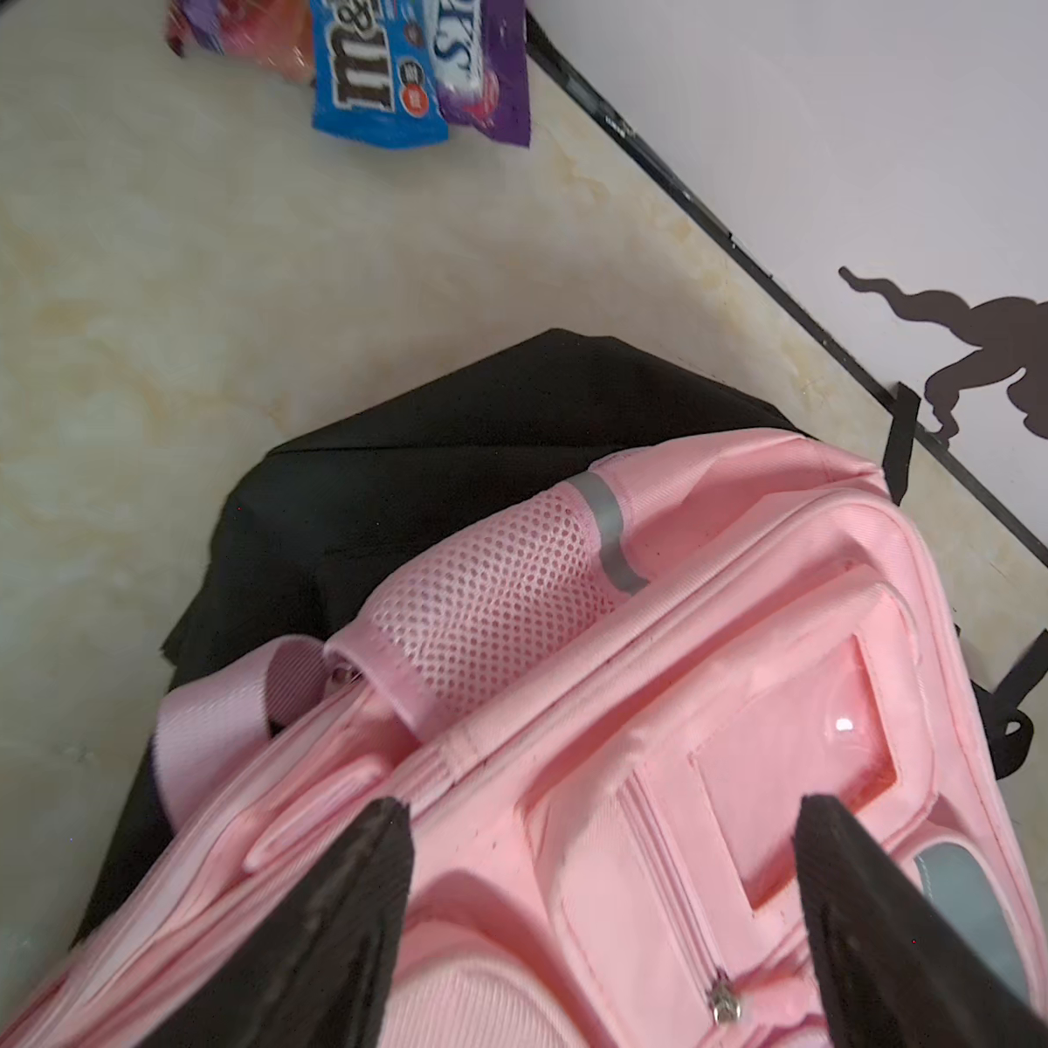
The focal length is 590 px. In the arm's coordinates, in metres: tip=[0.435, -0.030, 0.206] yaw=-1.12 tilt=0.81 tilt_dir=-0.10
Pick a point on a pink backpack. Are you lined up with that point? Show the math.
Pink backpack: pixel (673, 649)
Where the gripper would land if lowered straight down: (471, 762)
Gap right in the picture ≈ 0.058 m
Gap up in the picture ≈ 0.025 m
Picture right, in the arm's axes = (cos(yaw), sin(yaw)) = (cos(-1.12), sin(-1.12)) = (0.436, -0.900)
Picture up, in the arm's axes = (-sin(yaw), cos(yaw)) = (0.900, 0.436)
Move = gap right × picture right + gap up × picture up = 0.058 × (0.436, -0.900) + 0.025 × (0.900, 0.436) = (0.048, -0.041) m
Goal = tip + move = (0.435, -0.030) + (0.048, -0.041) = (0.483, -0.071) m
Distance to move = √(0.048² + (-0.041)²) = 0.063 m
Lined up (within 0.02 m)? 0.063 ≥ 0.02, so no
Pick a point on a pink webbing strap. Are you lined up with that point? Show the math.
Pink webbing strap: pixel (219, 711)
Where the gripper would land if lowered straight down: (471, 762)
Gap right in the picture ≈ -0.059 m
Gap up in the picture ≈ 0.012 m
Picture right, in the arm's axes = (cos(yaw), sin(yaw)) = (cos(-1.12), sin(-1.12)) = (0.436, -0.900)
Picture up, in the arm's axes = (-sin(yaw), cos(yaw)) = (0.900, 0.436)
Move = gap right × picture right + gap up × picture up = -0.059 × (0.436, -0.900) + 0.012 × (0.900, 0.436) = (-0.015, 0.058) m
Goal = tip + move = (0.435, -0.030) + (-0.015, 0.058) = (0.420, 0.028) m
Distance to move = √((-0.015)² + 0.058²) = 0.060 m
Lined up (within 0.02 m)? 0.060 ≥ 0.02, so no
